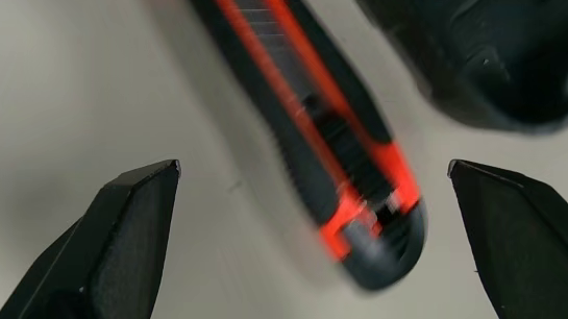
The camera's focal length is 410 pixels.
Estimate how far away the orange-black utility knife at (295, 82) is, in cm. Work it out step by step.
True size ≈ 2.7 cm
Edge pixels: (255, 106), (343, 56)
Apparent size = √((343 - 255)² + (106 - 56)²) = 101 px
Distance = focal length · true size / apparent size = 410 · 2.7 / 101 = 11.0 cm
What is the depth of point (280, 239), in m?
0.119
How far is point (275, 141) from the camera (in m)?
0.103
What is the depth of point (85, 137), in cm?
10.6
